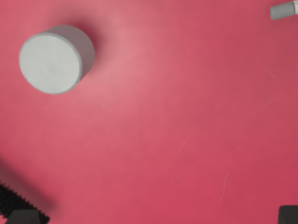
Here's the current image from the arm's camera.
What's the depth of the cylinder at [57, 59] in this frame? 20.7 cm
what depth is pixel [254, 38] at 22.4 cm
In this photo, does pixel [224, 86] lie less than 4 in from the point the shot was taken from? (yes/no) no
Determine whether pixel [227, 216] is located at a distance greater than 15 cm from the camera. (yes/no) yes
